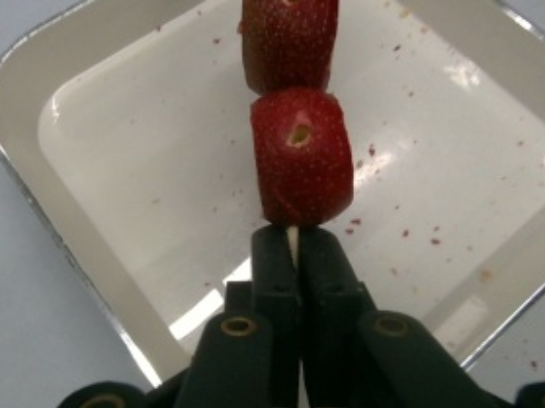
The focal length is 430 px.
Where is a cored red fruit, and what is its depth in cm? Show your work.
Location: (299, 131)
Endpoints: (295, 87), (311, 225)
Size in pixels = sqrt((311 - 295)**2 + (225 - 87)**2) = 139 px
True size ~ 2.9 cm
Depth = focal length * true size / size in pixels = 430 * 2.9 / 139 = 9.0 cm
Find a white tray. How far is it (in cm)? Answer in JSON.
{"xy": [501, 151], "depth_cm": 13.4}
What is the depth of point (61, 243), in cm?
10.5
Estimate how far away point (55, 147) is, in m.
0.13
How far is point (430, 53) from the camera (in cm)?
14.7
